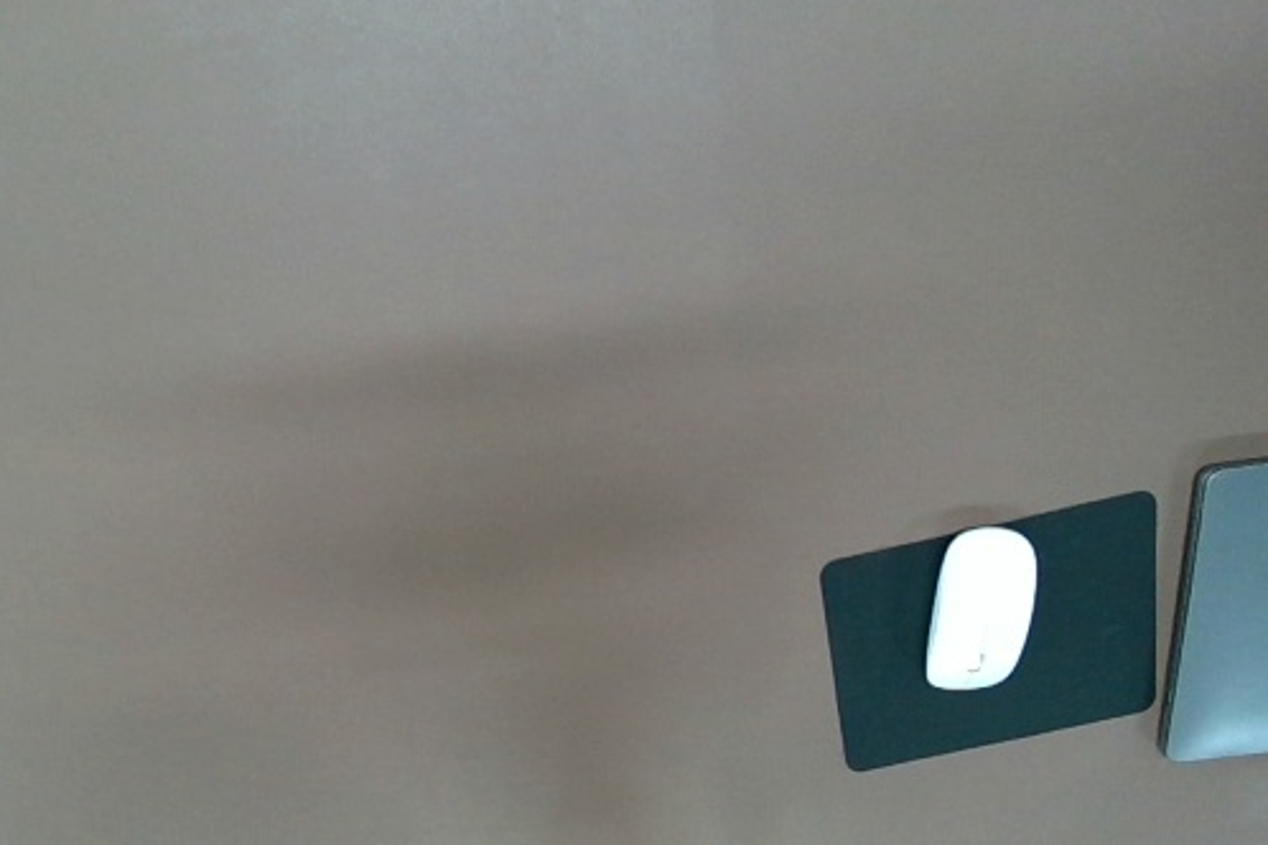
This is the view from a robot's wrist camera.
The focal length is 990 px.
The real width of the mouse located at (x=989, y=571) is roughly 6.0 cm.
